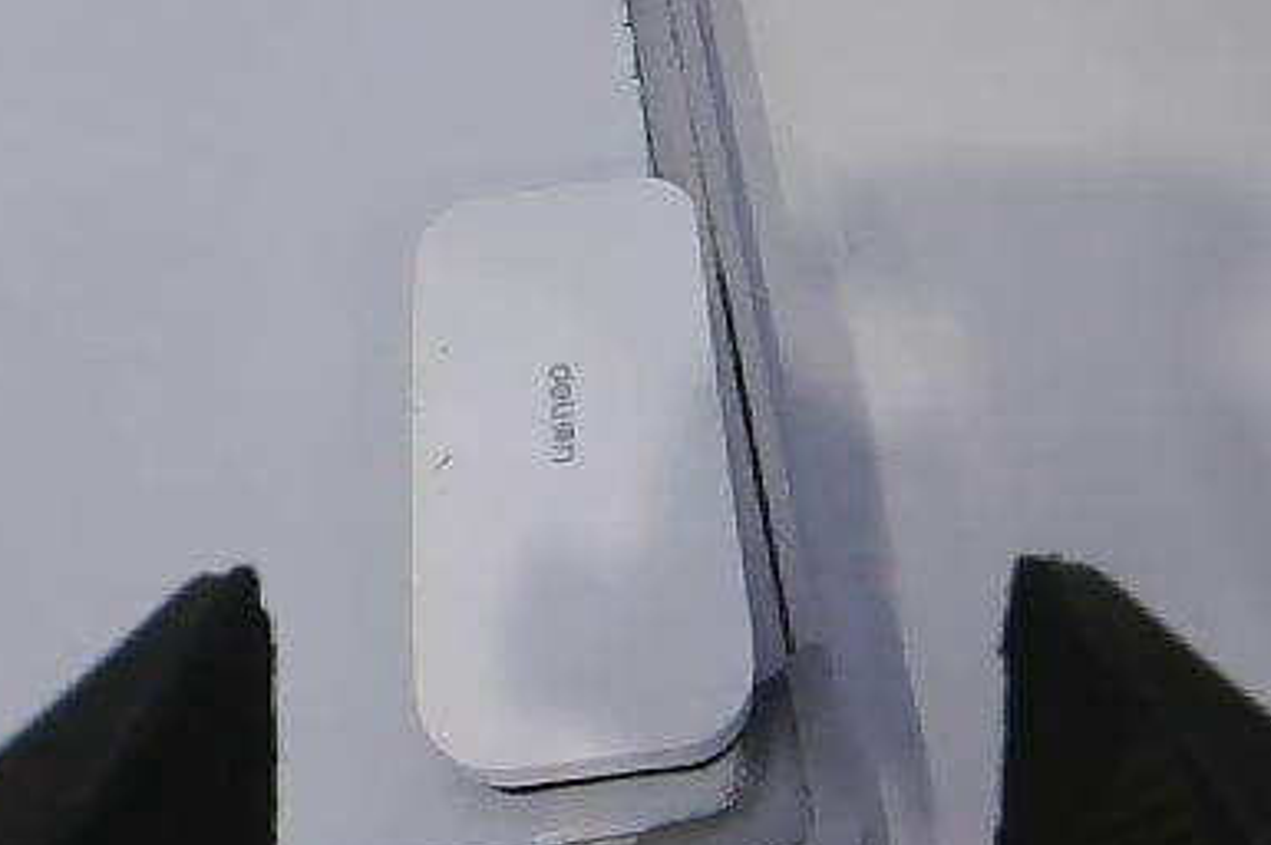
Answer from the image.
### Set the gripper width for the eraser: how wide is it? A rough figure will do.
roughly 6 centimetres

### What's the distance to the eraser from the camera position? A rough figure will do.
roughly 29 centimetres

